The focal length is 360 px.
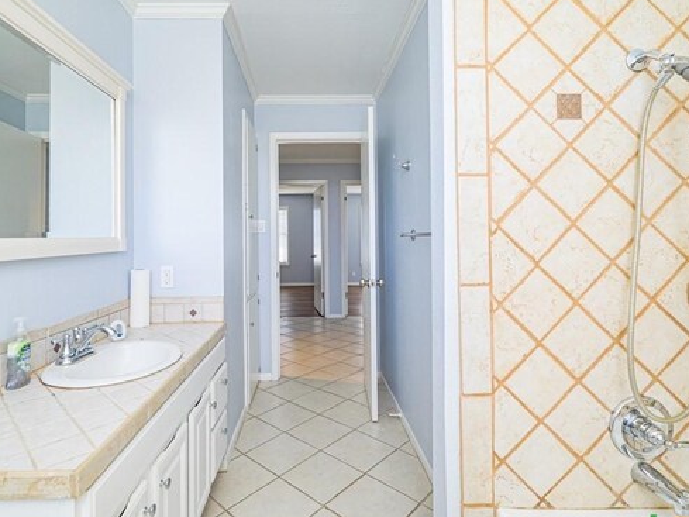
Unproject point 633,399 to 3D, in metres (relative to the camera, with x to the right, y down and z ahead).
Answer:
(0.80, 0.39, 1.10)

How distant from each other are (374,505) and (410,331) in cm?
92

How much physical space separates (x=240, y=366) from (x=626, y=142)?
215 centimetres

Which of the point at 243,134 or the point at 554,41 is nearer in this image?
the point at 554,41

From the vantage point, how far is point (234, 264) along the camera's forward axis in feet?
7.06

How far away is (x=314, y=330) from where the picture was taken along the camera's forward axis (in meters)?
5.16

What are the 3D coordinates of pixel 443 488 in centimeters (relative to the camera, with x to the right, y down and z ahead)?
(28, 66, 109)

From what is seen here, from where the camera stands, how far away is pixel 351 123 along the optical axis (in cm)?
327

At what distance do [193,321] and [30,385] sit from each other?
0.81m

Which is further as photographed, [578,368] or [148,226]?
[148,226]

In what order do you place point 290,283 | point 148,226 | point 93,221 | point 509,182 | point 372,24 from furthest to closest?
point 290,283
point 372,24
point 148,226
point 93,221
point 509,182

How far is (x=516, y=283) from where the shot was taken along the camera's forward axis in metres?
1.07

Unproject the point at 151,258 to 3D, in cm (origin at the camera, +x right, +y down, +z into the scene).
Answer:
(-100, 0, 180)

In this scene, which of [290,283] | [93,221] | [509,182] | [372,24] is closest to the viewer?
[509,182]

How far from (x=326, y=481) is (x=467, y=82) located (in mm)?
1858

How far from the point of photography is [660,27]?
1099 millimetres

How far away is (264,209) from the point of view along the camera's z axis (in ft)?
10.5

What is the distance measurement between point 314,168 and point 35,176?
16.2ft

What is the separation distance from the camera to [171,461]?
1.10m

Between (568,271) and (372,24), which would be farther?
(372,24)

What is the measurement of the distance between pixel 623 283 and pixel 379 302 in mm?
2164

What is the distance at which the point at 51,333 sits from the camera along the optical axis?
3.90 ft

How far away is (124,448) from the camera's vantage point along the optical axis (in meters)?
0.82
